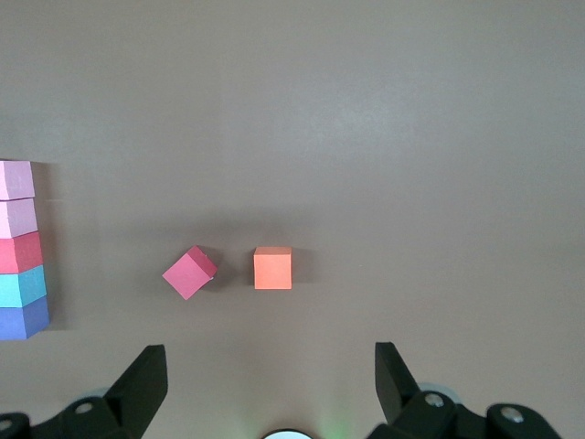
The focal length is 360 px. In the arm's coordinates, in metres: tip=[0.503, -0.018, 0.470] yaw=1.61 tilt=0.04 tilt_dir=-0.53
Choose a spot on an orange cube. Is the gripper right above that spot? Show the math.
Orange cube: pixel (273, 268)
Going straight down, the gripper lands at: (291, 214)
Offset right in the picture ≈ -0.029 m
Offset up in the picture ≈ -0.082 m
Picture right, in the arm's axes = (cos(yaw), sin(yaw)) = (cos(1.61), sin(1.61)) = (-0.039, 0.999)
Picture up, in the arm's axes = (-sin(yaw), cos(yaw)) = (-0.999, -0.039)
Move = offset right × picture right + offset up × picture up = -0.029 × (-0.039, 0.999) + (-0.082) × (-0.999, -0.039) = (0.083, -0.026) m
New position = tip + move = (0.503, -0.018) + (0.083, -0.026) = (0.586, -0.044) m
Distance to move = √(0.083² + (-0.026)²) = 0.087 m
Lined up (within 0.02 m)? 0.087 ≥ 0.02, so no
